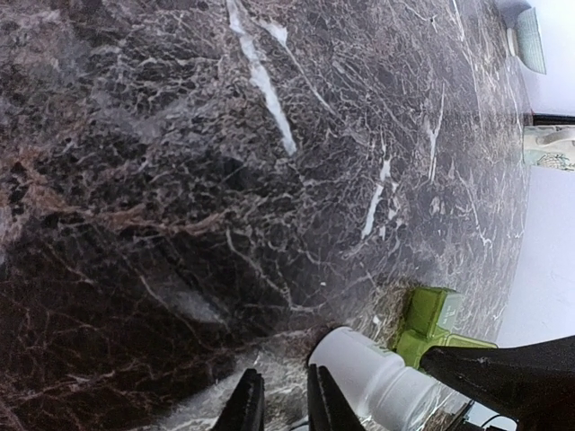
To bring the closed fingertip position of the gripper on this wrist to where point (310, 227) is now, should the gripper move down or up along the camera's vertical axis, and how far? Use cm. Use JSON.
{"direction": "up", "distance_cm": 5.0}

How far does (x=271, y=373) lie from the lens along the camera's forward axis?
0.358ft

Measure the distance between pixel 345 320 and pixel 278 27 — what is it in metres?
0.122

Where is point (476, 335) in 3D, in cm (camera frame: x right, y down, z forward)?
(28.3, 17.1, 35.9)

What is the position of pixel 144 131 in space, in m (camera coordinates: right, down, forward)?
(-0.034, -0.021, 0.070)

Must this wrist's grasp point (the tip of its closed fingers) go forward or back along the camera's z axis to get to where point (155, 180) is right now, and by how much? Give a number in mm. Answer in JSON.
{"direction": "back", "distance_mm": 19}

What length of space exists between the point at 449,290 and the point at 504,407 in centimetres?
7.8

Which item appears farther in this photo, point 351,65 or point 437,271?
point 437,271

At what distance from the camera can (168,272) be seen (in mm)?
79

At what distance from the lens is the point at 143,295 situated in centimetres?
7.5

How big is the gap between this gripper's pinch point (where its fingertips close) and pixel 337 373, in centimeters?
2.6

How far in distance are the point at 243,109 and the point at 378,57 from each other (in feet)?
0.261

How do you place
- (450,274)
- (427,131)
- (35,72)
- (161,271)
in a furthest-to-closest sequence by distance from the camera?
1. (450,274)
2. (427,131)
3. (161,271)
4. (35,72)

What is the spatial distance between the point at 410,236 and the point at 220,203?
4.61 inches

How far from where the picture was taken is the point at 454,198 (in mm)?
202

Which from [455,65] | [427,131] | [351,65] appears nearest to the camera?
[351,65]

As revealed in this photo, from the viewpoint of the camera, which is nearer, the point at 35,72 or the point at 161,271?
the point at 35,72

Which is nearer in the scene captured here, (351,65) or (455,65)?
(351,65)

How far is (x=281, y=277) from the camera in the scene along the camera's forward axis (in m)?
0.105

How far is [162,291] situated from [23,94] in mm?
62

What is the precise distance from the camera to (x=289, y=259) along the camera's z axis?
10.6 centimetres

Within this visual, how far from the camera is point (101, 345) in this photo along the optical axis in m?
0.069

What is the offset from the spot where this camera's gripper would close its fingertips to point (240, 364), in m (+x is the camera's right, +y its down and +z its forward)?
(-0.016, -0.002, 0.007)

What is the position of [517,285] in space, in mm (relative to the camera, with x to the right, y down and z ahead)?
(598, 174, 601)

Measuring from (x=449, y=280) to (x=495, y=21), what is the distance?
362mm

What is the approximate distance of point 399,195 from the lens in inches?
5.79

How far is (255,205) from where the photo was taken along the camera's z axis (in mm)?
94
